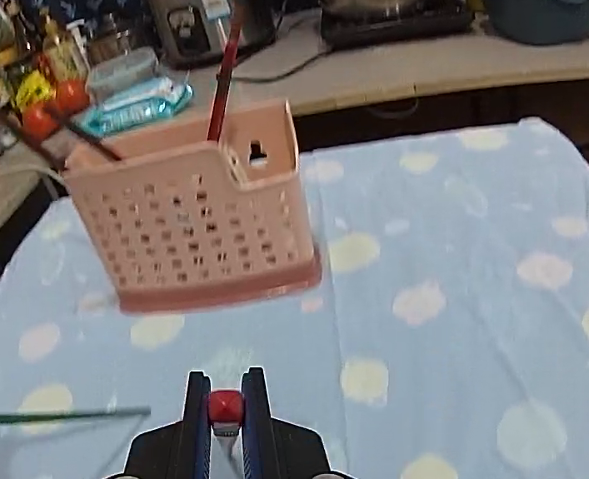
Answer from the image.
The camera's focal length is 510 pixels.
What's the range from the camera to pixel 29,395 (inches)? The z-distance from the camera to pixel 29,395 is 15.1 inches.
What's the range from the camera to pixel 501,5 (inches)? The z-distance from the camera to pixel 501,5 is 28.9 inches.
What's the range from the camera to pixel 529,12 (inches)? The z-distance from the camera to pixel 529,12 is 27.7 inches.
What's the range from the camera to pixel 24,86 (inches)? The z-distance from the camera to pixel 24,86 is 40.7 inches.
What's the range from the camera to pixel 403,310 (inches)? The z-distance from the camera to pixel 403,310 is 15.2 inches.
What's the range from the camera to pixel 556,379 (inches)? The z-distance from the camera to pixel 556,379 is 11.9 inches.
